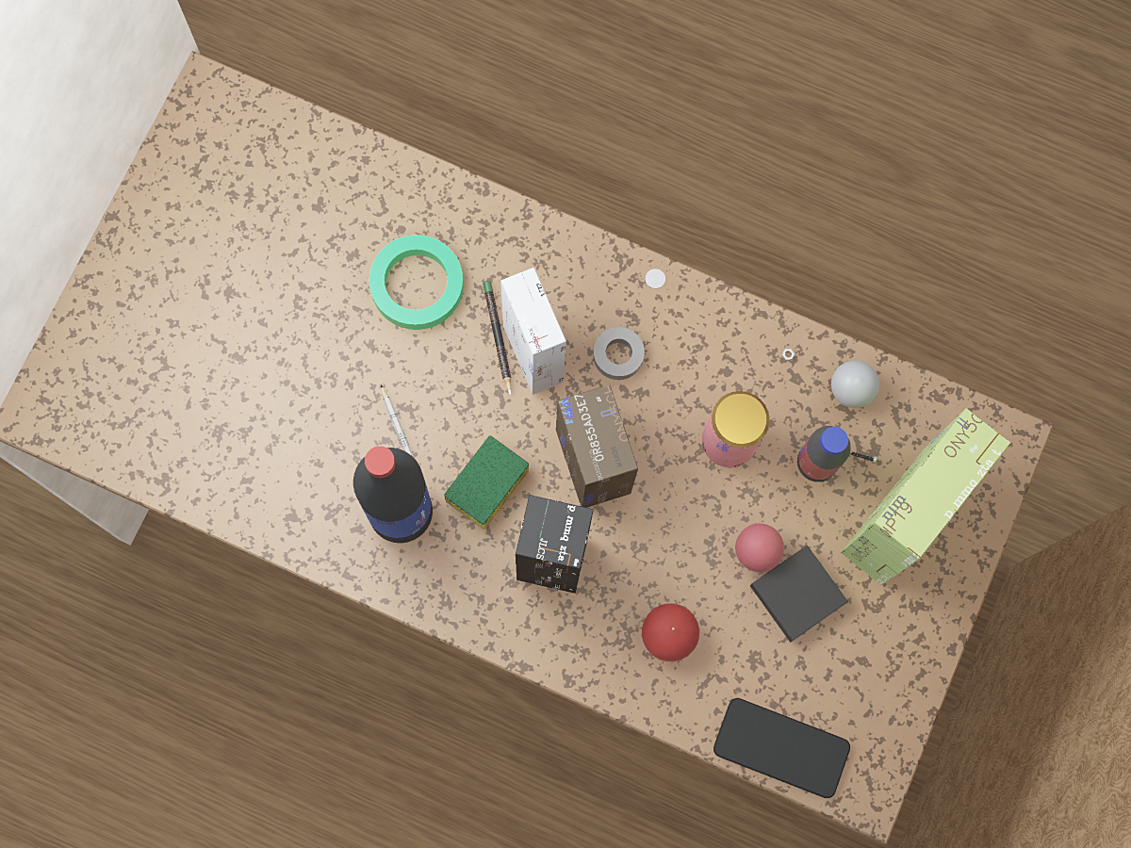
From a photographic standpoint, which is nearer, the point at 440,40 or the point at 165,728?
the point at 165,728

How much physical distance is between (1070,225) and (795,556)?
1241 millimetres

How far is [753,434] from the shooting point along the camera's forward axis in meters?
2.018

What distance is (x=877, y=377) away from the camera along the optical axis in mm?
2120

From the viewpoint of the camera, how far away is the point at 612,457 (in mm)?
1977

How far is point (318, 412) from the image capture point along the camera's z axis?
2.140 m

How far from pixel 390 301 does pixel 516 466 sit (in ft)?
0.838

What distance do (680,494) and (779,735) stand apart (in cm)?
30.4

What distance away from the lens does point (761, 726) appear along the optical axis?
2.060 m

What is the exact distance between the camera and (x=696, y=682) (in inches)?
81.79

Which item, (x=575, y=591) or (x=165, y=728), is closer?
(x=575, y=591)

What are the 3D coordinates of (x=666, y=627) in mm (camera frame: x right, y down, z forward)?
(115, 230, 2030)

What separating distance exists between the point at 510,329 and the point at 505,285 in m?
0.123

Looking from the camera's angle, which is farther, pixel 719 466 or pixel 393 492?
pixel 719 466

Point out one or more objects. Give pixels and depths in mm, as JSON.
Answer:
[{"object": "box", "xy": [926, 497], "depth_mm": 1912}, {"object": "phone", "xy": [781, 747], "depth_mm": 2055}]

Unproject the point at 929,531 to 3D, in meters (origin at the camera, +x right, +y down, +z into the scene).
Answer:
(0.387, 0.115, 1.904)

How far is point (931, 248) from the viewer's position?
3.049 meters

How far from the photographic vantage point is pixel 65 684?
9.384ft
